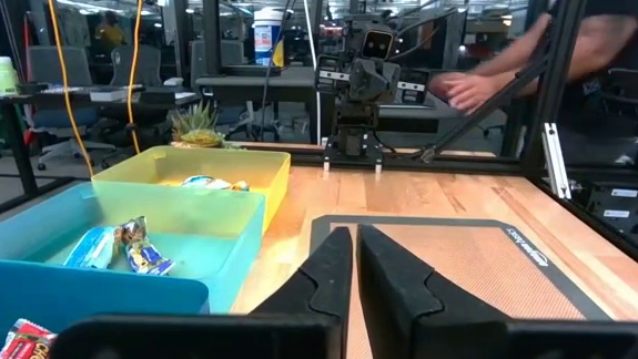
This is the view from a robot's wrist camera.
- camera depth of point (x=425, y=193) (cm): 64
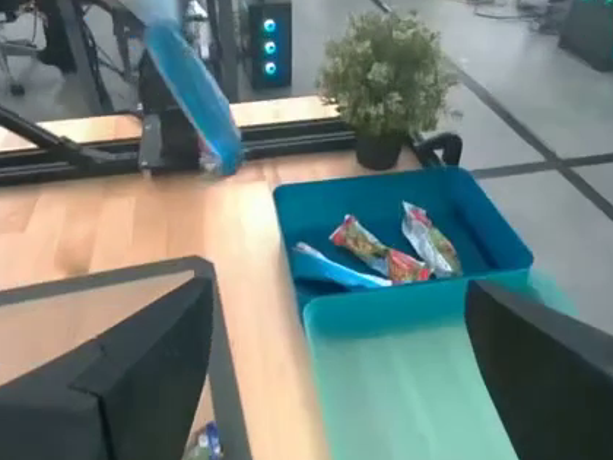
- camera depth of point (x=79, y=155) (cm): 68
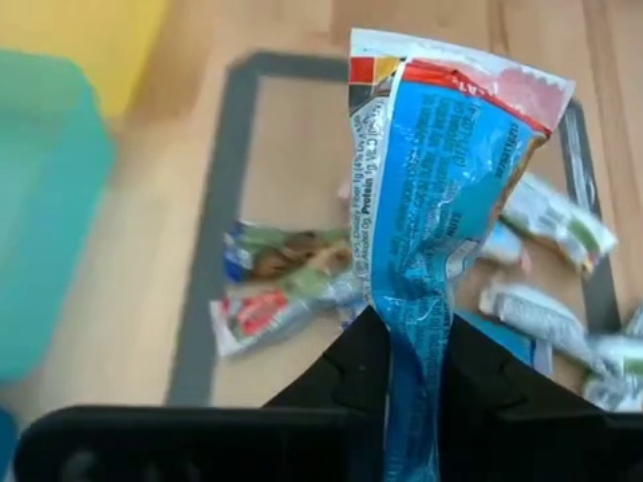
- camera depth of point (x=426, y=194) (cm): 8
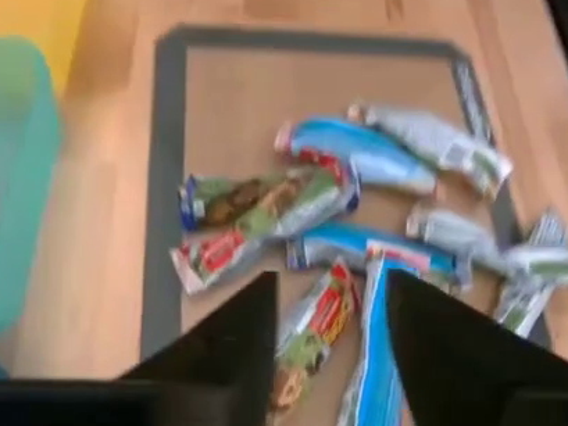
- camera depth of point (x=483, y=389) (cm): 6
